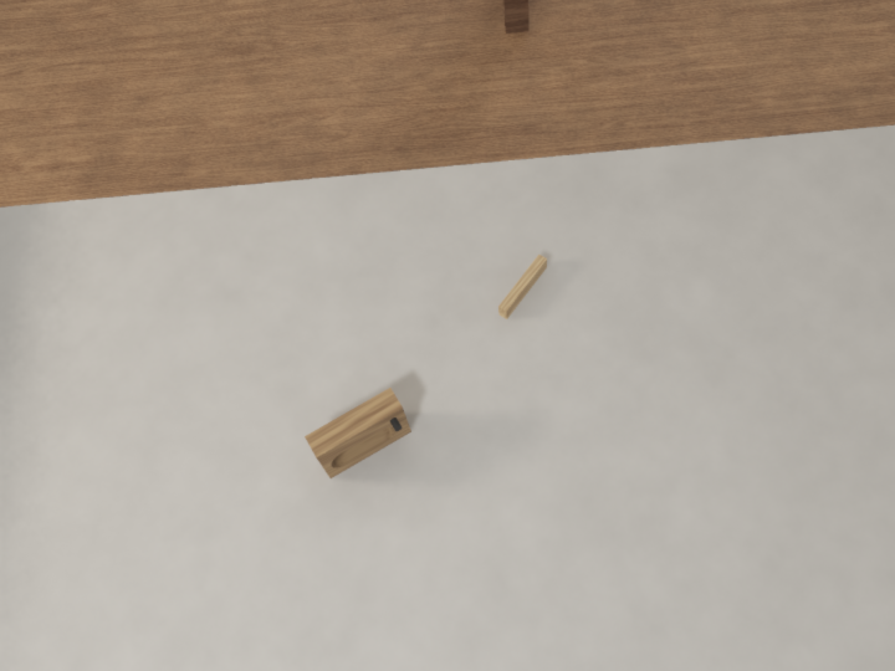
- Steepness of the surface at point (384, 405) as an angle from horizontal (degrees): 0°
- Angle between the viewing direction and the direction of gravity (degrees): 26°
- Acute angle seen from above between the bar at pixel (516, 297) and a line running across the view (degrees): 54°
